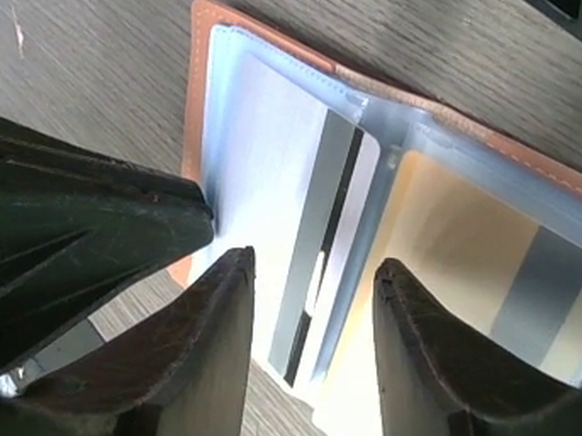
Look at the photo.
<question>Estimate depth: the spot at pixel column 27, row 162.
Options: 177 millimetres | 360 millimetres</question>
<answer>177 millimetres</answer>
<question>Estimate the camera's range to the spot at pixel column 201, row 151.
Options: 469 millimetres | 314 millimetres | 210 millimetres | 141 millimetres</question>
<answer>210 millimetres</answer>
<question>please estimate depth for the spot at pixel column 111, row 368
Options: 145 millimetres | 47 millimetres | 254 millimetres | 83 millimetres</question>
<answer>83 millimetres</answer>
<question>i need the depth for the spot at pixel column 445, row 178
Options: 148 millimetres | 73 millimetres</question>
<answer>148 millimetres</answer>
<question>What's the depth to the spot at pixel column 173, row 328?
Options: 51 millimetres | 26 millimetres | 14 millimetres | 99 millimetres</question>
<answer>99 millimetres</answer>
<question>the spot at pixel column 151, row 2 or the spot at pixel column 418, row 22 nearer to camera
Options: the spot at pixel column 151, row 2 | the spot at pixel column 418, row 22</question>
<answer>the spot at pixel column 418, row 22</answer>
